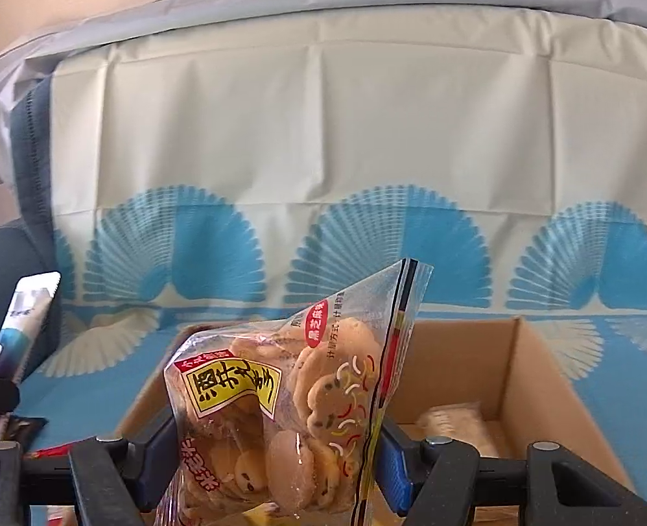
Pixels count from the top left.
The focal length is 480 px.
Report the depth value at the sachet seen at 24,336. Roughly is fine.
Answer:
24 cm
How far is it from the sachet seen at 24,336 over to point 283,410? Roughly is fine.
Answer:
21 cm
From this vantage point, how far off is the fan-patterned sheet seen at 345,141? Roughly is fine.
Answer:
61 cm
How far is the fan-patterned sheet seen at 345,141 located from the open cardboard box seen at 533,368? Roughly is fine.
Answer:
38 cm
So how far away from us is the open cardboard box seen at 533,368 in this picture? Roughly is fine.
Answer:
34 cm
